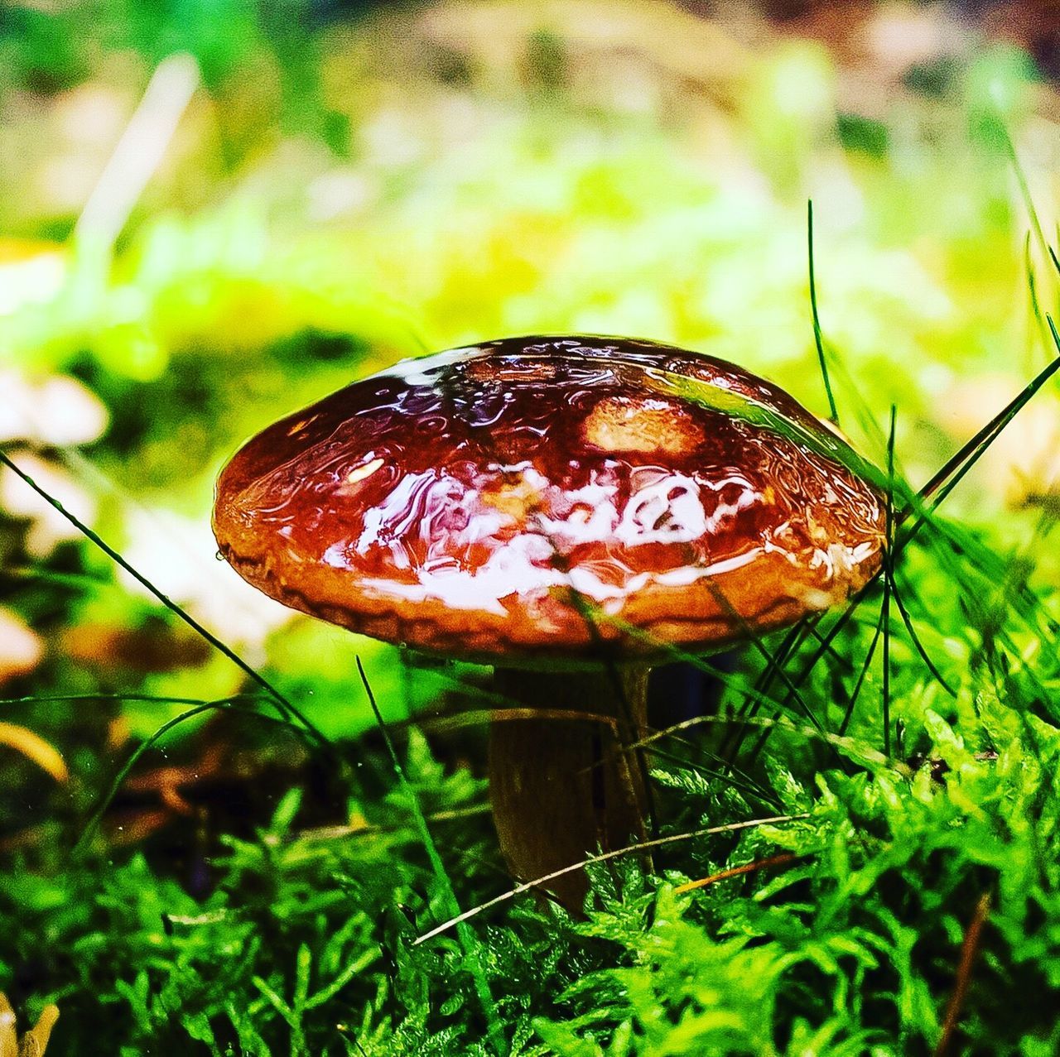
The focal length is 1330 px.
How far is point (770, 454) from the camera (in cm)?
15.0
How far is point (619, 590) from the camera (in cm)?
13.8
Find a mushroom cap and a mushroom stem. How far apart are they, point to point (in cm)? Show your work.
Mushroom cap: at (552, 506), depth: about 14.2 cm
Mushroom stem: at (568, 772), depth: about 17.8 cm
Difference across the image: about 3.5 cm
Depth difference = 17.8 - 14.2 = 3.6 cm
Distance = sqrt(difference across the image^2 + depth difference^2) = sqrt(3.5^2 + 3.6^2) = 5.0 cm
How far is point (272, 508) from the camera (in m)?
0.152
